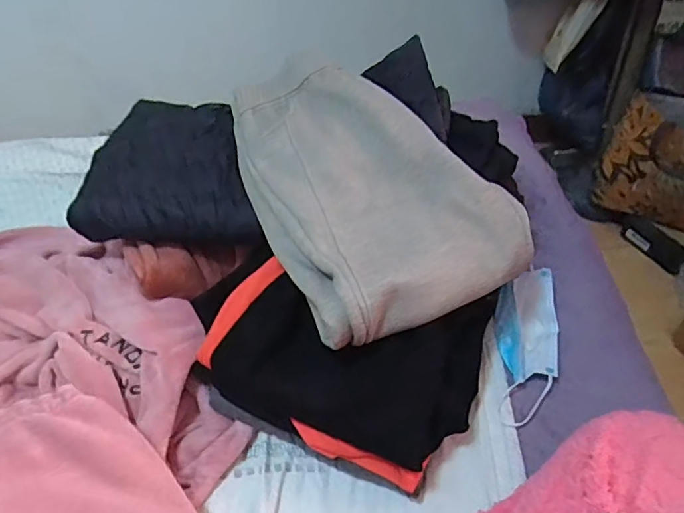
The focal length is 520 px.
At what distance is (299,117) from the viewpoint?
2.232 ft

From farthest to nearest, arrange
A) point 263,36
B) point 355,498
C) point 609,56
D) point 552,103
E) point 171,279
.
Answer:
1. point 263,36
2. point 552,103
3. point 609,56
4. point 171,279
5. point 355,498

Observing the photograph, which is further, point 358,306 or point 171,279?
point 171,279

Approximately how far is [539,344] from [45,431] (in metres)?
0.60

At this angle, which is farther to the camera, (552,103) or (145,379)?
(552,103)

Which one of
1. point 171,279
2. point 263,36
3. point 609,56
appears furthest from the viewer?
point 263,36

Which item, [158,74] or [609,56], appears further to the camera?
[158,74]

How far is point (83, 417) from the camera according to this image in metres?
0.58

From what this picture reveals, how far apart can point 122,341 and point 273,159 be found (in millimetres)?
298

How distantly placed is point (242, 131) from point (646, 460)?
0.60 metres

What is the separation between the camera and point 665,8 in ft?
3.90

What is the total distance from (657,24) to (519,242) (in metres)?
0.95

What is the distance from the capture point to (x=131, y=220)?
69.5 cm

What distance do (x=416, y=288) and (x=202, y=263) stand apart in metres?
0.33

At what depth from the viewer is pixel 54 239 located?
906 mm

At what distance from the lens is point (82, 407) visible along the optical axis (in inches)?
22.98

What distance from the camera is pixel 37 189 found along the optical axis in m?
0.96

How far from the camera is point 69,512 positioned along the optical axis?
20.11 inches

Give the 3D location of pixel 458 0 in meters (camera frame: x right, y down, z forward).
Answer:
(0.323, -0.707, 1.443)

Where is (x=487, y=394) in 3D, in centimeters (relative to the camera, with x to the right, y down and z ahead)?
(18.1, 17.2, 65.2)

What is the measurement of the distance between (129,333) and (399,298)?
1.136ft

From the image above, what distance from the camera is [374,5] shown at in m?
1.55

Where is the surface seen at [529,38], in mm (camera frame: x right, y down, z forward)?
(499, -579, 1387)
